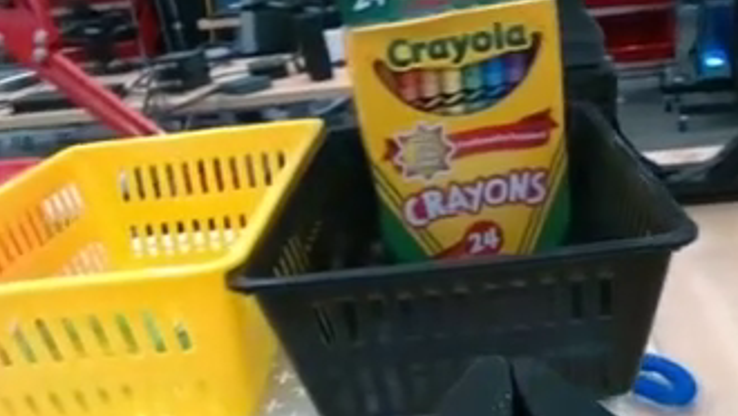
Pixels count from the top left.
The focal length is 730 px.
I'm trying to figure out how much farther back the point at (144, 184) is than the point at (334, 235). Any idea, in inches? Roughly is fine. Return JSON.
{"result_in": 2}
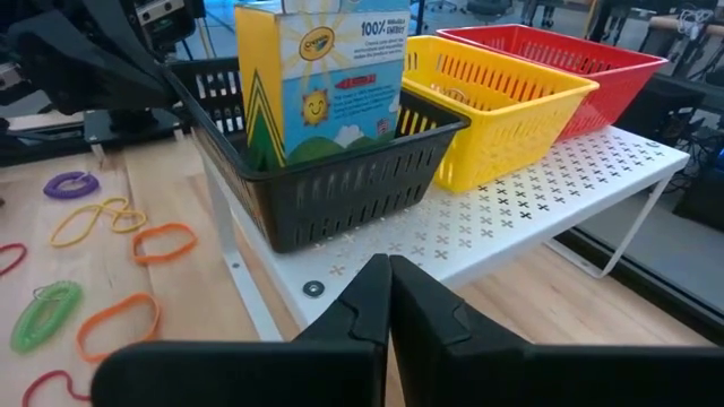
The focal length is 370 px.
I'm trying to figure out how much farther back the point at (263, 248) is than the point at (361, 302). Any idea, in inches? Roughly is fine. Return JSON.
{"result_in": 4}
